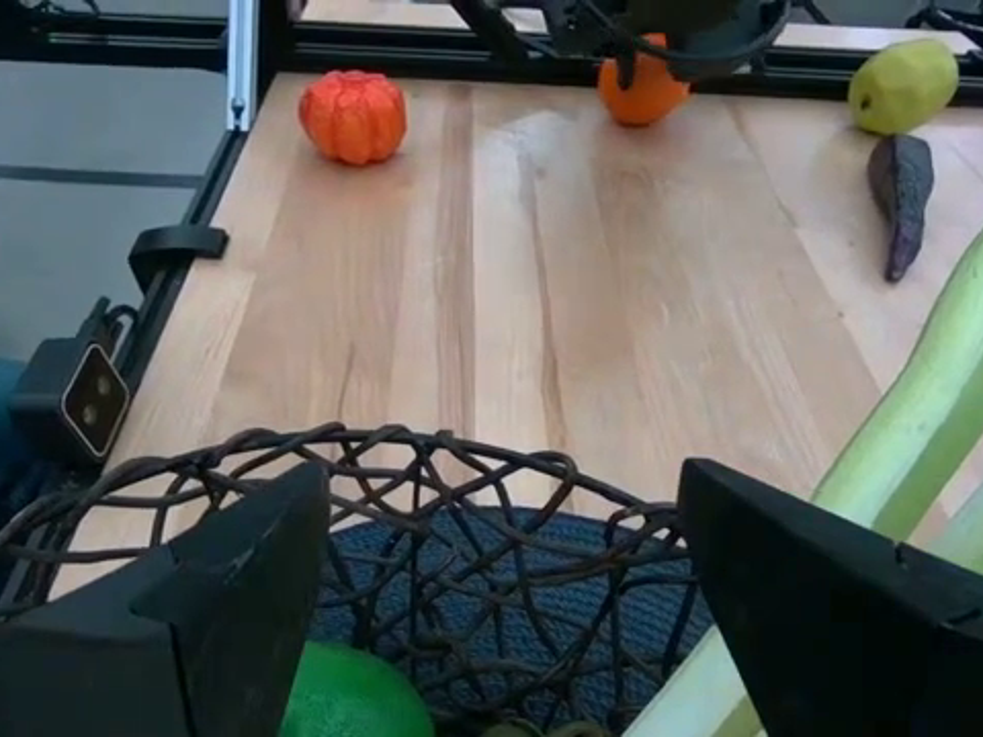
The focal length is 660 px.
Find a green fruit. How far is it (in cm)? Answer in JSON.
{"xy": [908, 78], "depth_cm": 51.9}
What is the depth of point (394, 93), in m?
0.484
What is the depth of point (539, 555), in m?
0.230
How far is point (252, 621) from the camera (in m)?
0.074
